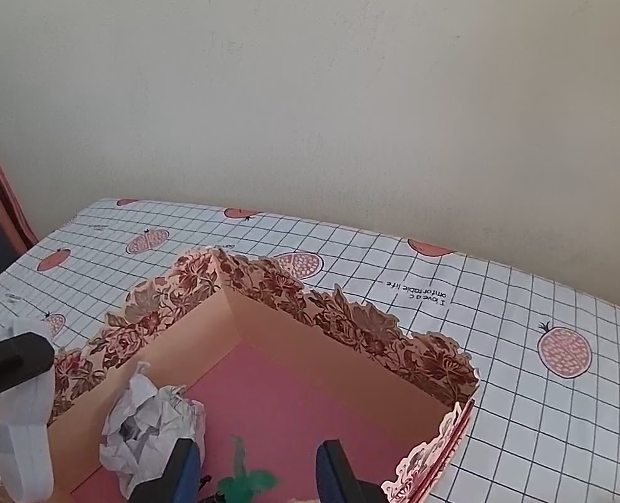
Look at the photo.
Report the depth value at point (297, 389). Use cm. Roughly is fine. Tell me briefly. The range from the camera to point (297, 389) is 31 centimetres.
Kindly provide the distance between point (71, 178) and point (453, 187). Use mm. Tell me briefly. Going straight from point (71, 178) to point (453, 187) covers 908 millimetres.
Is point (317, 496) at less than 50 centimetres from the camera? yes
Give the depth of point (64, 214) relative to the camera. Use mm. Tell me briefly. Point (64, 214) has a depth from the camera of 999 millimetres.
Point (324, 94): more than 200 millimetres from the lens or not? yes
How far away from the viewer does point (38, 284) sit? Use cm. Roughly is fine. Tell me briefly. Measured from the camera, point (38, 284) is 52 centimetres away.
